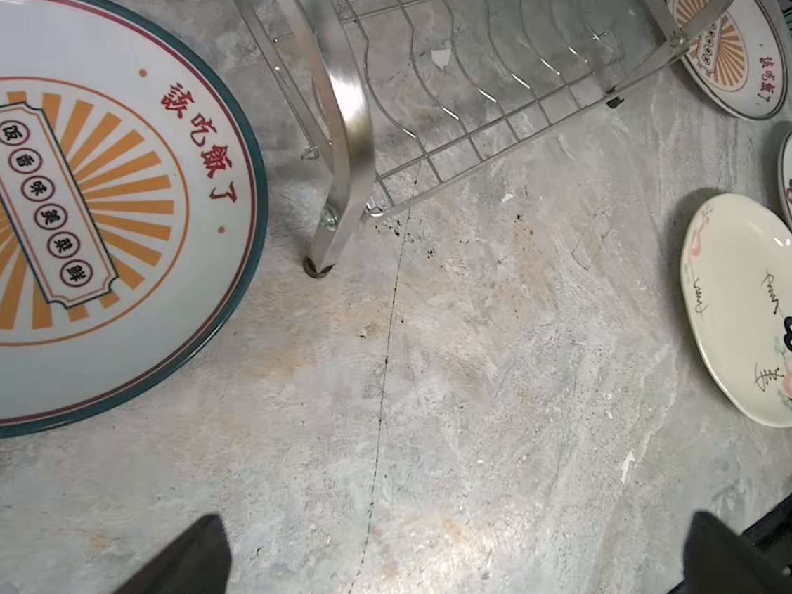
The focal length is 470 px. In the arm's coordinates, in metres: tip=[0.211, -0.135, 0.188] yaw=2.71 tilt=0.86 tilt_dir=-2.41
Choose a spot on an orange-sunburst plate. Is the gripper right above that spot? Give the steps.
Orange-sunburst plate: at (18, 202)
Going straight down, the gripper lands at: (307, 465)
Offset right in the picture ≈ -0.143 m
Offset up in the picture ≈ 0.115 m
Picture right, in the arm's axes = (cos(yaw), sin(yaw)) = (cos(2.71), sin(2.71)) = (-0.908, 0.418)
Picture up, in the arm's axes = (-sin(yaw), cos(yaw)) = (-0.418, -0.908)
Move = offset right × picture right + offset up × picture up = -0.143 × (-0.908, 0.418) + 0.115 × (-0.418, -0.908) = (0.082, -0.164) m
Target = tip + move = (0.211, -0.135) + (0.082, -0.164) = (0.293, -0.299) m
Distance to move = √(0.082² + (-0.164)²) = 0.183 m
Lined up (within 0.02 m)? 0.183 ≥ 0.02, so no
